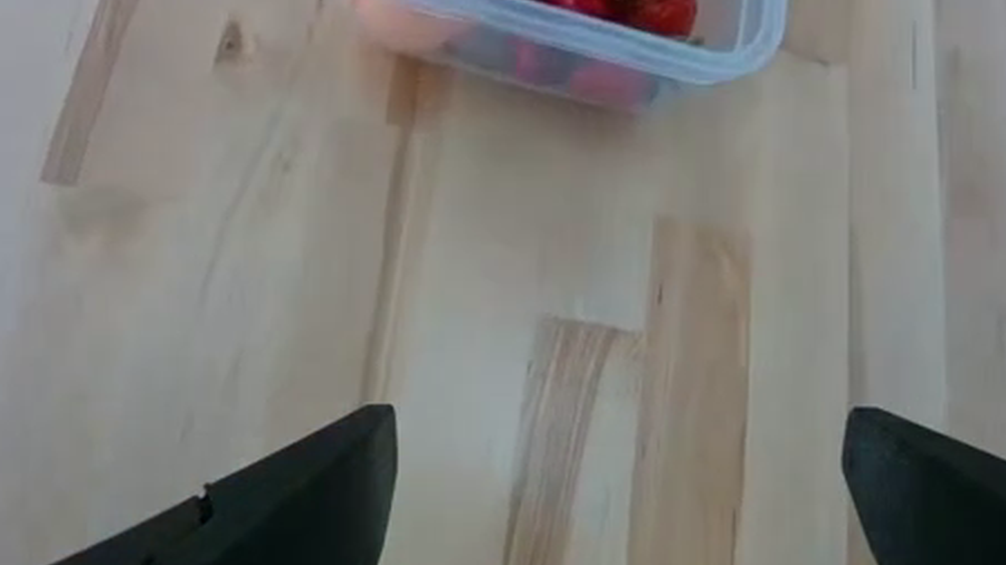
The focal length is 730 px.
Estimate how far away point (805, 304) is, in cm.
29.5
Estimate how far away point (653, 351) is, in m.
0.276
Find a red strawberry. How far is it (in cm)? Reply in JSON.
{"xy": [653, 5], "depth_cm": 28.1}
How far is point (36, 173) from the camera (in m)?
0.243
